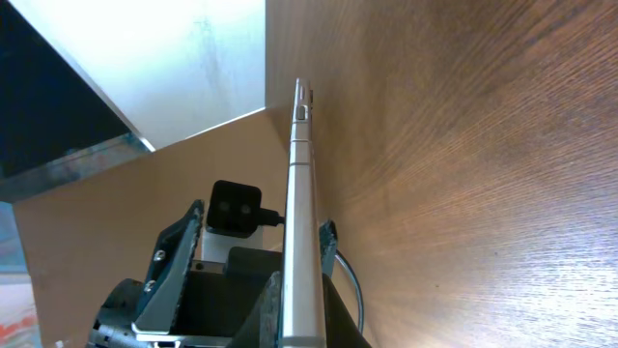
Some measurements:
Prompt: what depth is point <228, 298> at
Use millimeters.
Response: 207 mm.

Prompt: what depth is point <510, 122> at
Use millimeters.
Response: 225 mm.

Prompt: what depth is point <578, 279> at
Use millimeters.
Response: 222 mm.

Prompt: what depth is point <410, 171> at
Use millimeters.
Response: 370 mm.

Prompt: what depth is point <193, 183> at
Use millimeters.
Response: 927 mm.

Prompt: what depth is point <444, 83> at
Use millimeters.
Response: 269 mm.

